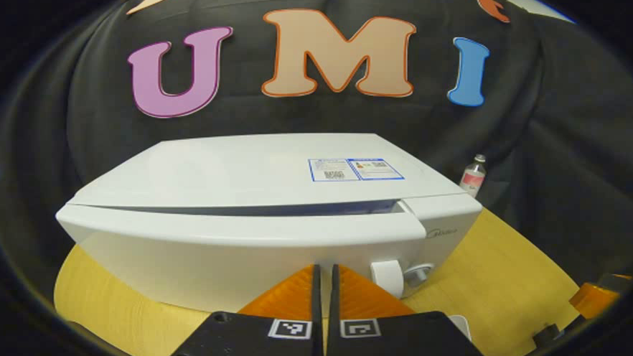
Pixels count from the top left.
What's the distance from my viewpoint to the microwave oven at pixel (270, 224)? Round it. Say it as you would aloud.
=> Fourteen centimetres
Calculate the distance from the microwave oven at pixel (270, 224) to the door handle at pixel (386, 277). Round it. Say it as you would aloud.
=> Nine centimetres
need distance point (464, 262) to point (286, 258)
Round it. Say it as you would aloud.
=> Forty centimetres
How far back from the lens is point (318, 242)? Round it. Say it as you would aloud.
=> Thirteen centimetres
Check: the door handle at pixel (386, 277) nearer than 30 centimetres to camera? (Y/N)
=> Y
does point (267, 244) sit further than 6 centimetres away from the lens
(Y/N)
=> Y
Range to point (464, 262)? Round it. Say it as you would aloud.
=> Thirty-six centimetres
